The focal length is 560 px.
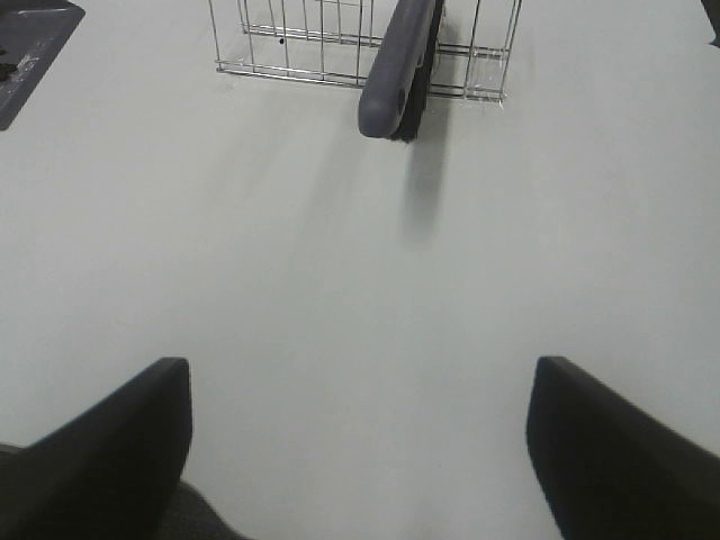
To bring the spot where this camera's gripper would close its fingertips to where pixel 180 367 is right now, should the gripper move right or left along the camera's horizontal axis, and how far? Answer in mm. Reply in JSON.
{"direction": "left", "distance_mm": 36}

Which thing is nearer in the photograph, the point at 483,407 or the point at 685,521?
the point at 685,521

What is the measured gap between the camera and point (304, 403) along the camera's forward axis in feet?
1.178

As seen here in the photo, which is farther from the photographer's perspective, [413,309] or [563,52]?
[563,52]

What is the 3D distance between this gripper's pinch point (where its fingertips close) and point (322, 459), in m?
0.237

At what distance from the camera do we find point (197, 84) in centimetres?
57.5

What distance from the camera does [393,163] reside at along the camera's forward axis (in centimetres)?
50.7

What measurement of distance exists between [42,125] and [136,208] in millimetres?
152

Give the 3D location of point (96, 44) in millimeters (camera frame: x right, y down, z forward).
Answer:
(-286, -223, 615)

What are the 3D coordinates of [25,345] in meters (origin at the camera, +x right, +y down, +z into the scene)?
(-0.224, 0.064, 0.381)

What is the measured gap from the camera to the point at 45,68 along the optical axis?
58.4 cm

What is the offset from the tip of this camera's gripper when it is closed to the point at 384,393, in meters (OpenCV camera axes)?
(0.015, 0.061, 0.244)

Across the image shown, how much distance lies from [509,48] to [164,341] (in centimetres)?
45.3

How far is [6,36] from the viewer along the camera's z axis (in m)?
0.617

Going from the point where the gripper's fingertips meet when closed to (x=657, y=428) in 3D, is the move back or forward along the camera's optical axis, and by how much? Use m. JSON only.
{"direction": "back", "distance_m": 0.031}

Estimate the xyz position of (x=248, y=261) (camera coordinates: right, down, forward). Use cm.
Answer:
(-8.6, 0.9, 43.1)

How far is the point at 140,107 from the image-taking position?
0.549m

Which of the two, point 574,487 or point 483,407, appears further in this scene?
point 483,407

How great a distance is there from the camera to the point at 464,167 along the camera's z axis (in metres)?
0.506

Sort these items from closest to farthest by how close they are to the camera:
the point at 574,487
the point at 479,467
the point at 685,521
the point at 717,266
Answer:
1. the point at 685,521
2. the point at 574,487
3. the point at 479,467
4. the point at 717,266

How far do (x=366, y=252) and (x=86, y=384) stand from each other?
21.3 centimetres

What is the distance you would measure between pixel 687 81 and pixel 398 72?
0.398 m

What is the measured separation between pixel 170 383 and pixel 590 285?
1.247 feet

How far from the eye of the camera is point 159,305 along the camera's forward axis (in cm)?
40.4

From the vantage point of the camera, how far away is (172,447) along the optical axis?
0.108m

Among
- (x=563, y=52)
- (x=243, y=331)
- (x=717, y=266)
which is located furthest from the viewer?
(x=563, y=52)

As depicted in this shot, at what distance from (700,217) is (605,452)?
0.457 metres
